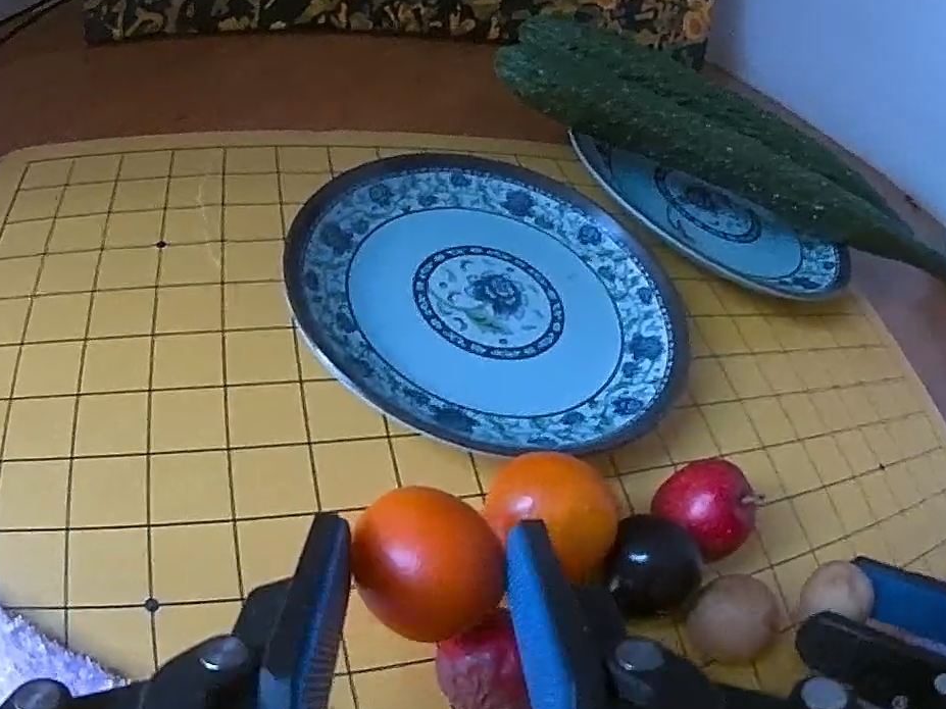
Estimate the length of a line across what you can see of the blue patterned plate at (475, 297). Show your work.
True span ~ 14.6 cm
Edges: (287, 234), (684, 378)
Span in the image = sqrt((684 - 287)**2 + (378 - 234)**2) = 422 px
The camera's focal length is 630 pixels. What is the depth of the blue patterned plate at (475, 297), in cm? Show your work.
Distance = focal length * true span / span in the image = 630 * 14.6 / 422 = 21.8 cm
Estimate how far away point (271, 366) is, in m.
0.193
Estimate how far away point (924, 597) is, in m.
0.132
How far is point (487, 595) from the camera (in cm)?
11.9
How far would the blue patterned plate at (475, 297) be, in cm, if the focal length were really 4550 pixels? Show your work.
Distance = focal length * true span / span in the image = 4550 * 14.6 / 422 = 157.4 cm
